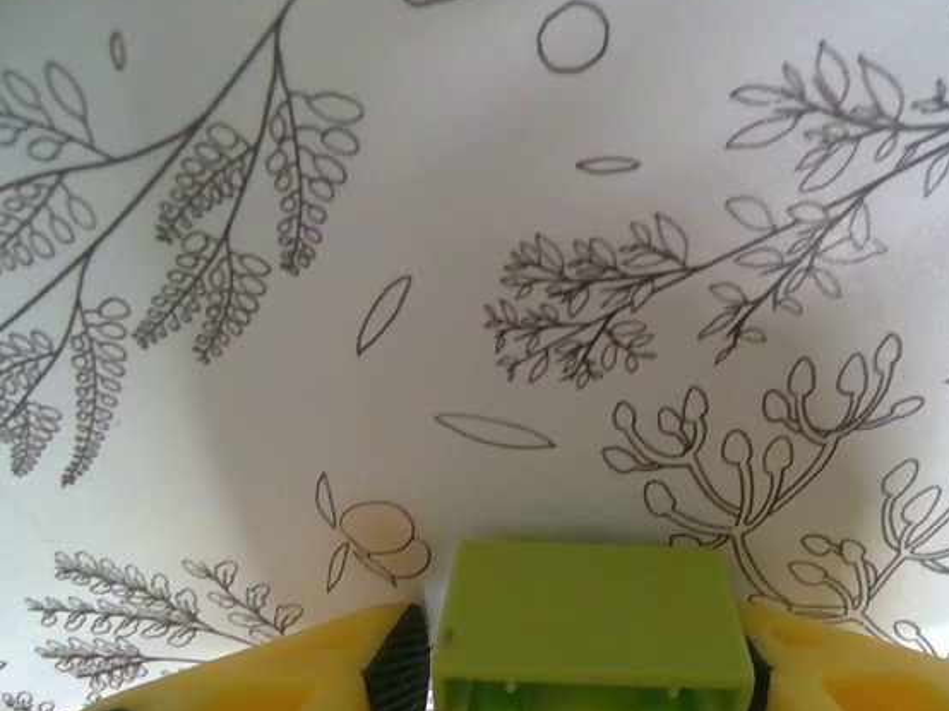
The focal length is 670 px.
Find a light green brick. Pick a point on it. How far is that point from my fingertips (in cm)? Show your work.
Where the fingertips would meet: at (566, 634), depth: about 9.4 cm
Light green brick: at (591, 638), depth: about 6.8 cm
Forward = object depth - fingertip depth = 6.8 - 9.4 = -2.6 cm
Right of the fingertips: about 0.2 cm
Down from the fingertips: about -0.9 cm
Total distance = sqrt(forward^2 + right^2 + down^2) = sqrt((-2.6)^2 + 0.2^2 + (-0.9)^2) = 2.8 cm
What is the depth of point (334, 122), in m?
0.062
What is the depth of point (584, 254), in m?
0.068
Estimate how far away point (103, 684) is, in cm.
10.2
